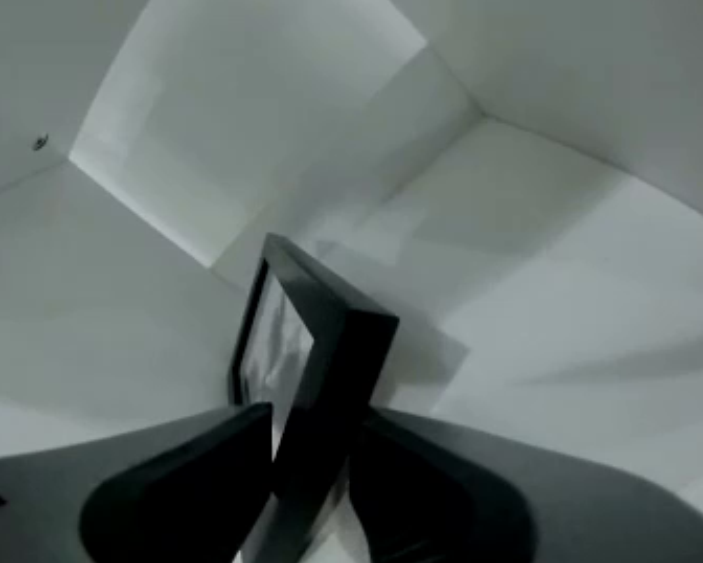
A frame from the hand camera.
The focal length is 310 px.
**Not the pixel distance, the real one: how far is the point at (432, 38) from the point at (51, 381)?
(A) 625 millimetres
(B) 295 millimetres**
(B)

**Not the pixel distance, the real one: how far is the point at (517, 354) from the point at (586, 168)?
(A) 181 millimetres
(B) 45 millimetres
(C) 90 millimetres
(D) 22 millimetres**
(C)

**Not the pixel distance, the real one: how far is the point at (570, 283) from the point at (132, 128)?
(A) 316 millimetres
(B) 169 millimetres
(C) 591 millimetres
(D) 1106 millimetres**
(A)

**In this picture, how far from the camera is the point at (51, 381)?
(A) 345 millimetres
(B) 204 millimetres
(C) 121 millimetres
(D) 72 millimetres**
(C)

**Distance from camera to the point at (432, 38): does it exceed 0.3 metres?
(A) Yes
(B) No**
(B)

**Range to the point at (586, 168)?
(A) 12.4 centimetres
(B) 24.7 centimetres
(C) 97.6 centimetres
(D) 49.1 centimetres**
(A)

